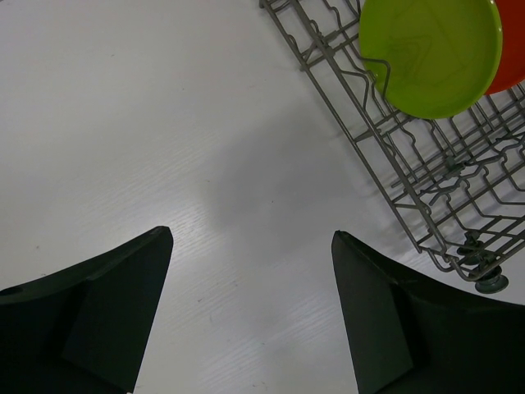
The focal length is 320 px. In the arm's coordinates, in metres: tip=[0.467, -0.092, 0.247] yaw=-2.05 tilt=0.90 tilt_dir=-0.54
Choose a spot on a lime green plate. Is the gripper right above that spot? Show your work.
Lime green plate: pixel (440, 45)
Spot straight below the gripper: (243, 217)
Offset right in the picture ≈ 0.177 m
Offset up in the picture ≈ 0.162 m
Picture right, in the arm's axes = (cos(yaw), sin(yaw)) = (cos(-2.05), sin(-2.05)) = (-0.461, -0.887)
Picture up, in the arm's axes = (-sin(yaw), cos(yaw)) = (0.887, -0.461)
Move = offset right × picture right + offset up × picture up = 0.177 × (-0.461, -0.887) + 0.162 × (0.887, -0.461) = (0.062, -0.232) m
Target = tip + move = (0.467, -0.092) + (0.062, -0.232) = (0.529, -0.324) m
Distance to move = √(0.062² + (-0.232)²) = 0.240 m
Lined up (within 0.02 m)? 0.240 ≥ 0.02, so no
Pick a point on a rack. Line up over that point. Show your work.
Rack: pixel (451, 180)
Spot straight below the gripper: (243, 217)
Offset right in the picture ≈ 0.255 m
Offset up in the picture ≈ 0.046 m
Picture right, in the arm's axes = (cos(yaw), sin(yaw)) = (cos(-2.05), sin(-2.05)) = (-0.461, -0.887)
Picture up, in the arm's axes = (-sin(yaw), cos(yaw)) = (0.887, -0.461)
Move = offset right × picture right + offset up × picture up = 0.255 × (-0.461, -0.887) + 0.046 × (0.887, -0.461) = (-0.077, -0.247) m
Target = tip + move = (0.467, -0.092) + (-0.077, -0.247) = (0.390, -0.339) m
Distance to move = √((-0.077)² + (-0.247)²) = 0.259 m
Lined up to begin with (within 0.02 m)? 0.259 ≥ 0.02, so no
